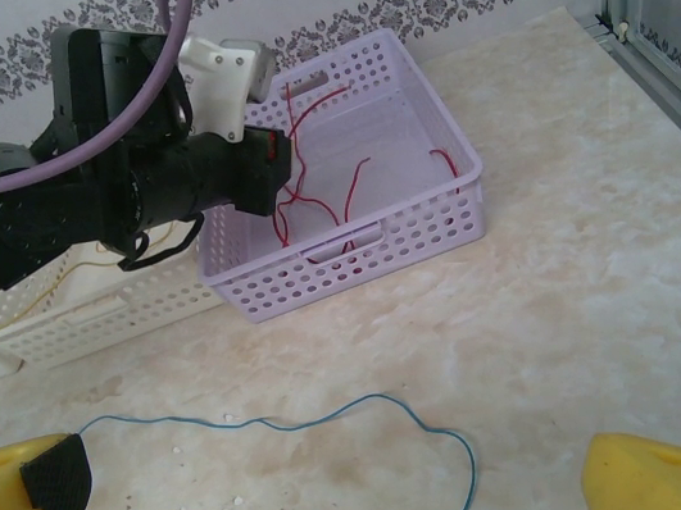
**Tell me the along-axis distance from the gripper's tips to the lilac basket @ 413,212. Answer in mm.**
314

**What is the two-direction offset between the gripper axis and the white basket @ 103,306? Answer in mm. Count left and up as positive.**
(+220, -172)

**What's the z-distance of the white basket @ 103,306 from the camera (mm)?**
484

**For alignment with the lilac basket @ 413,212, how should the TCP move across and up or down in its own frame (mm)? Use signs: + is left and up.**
(-65, -63)

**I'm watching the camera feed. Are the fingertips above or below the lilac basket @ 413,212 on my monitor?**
below

